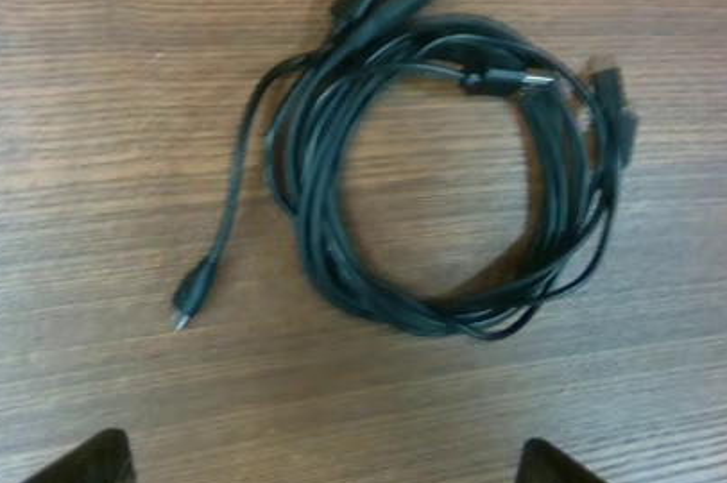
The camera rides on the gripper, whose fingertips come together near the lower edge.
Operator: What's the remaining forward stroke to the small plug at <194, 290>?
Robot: 10.8 centimeters
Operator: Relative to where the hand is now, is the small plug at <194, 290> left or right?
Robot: Left
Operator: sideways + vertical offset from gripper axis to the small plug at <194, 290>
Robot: Left: 4.8 centimeters / down: 2.8 centimeters
